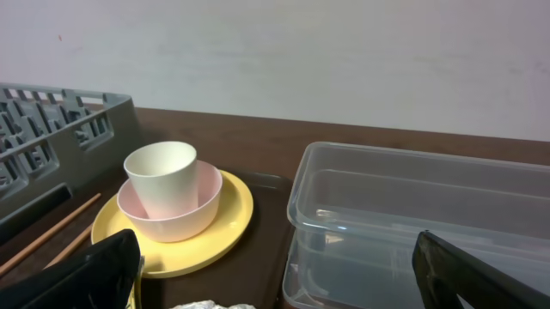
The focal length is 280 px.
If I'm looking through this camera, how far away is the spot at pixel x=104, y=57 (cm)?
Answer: 65.7 centimetres.
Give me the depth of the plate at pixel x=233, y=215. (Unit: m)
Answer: 0.345 metres.
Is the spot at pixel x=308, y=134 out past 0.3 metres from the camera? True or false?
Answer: True.
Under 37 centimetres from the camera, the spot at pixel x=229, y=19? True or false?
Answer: False.
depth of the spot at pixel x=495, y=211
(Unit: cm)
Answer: 29.8 centimetres.
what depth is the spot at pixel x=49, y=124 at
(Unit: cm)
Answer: 54.9 centimetres.
